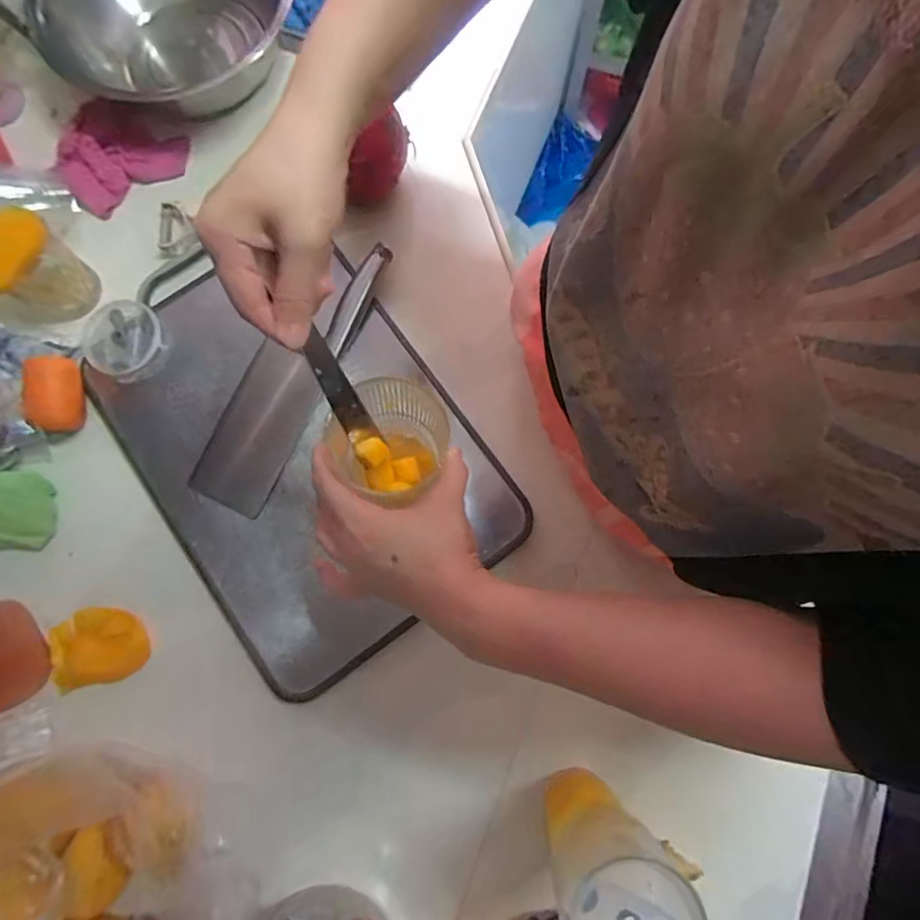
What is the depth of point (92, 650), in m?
0.483
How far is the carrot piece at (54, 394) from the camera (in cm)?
51.2
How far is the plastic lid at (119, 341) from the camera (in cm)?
54.0
